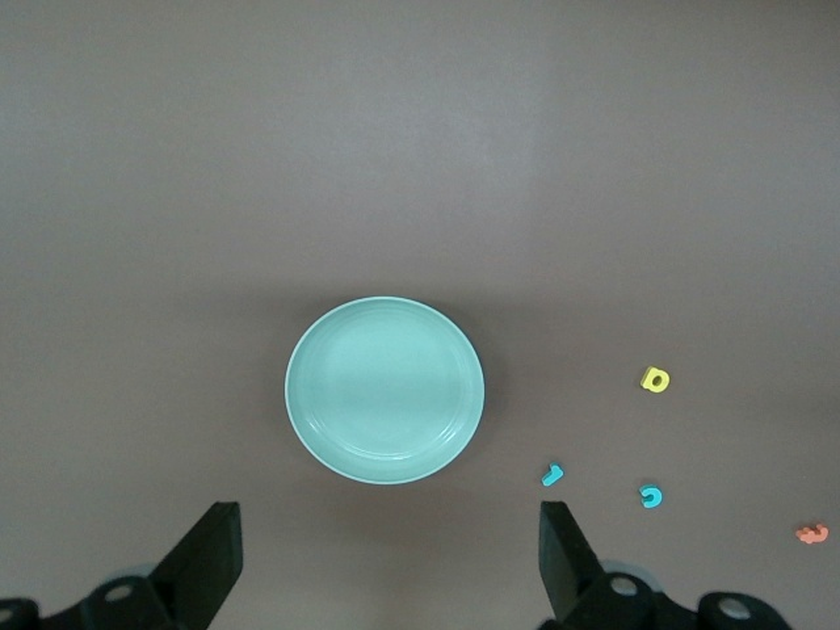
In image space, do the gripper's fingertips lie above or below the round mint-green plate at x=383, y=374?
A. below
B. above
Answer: A
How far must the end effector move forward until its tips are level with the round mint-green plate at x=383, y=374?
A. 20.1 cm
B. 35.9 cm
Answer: B
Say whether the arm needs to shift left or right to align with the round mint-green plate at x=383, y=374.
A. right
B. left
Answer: B
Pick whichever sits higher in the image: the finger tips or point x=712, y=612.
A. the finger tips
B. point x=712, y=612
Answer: A
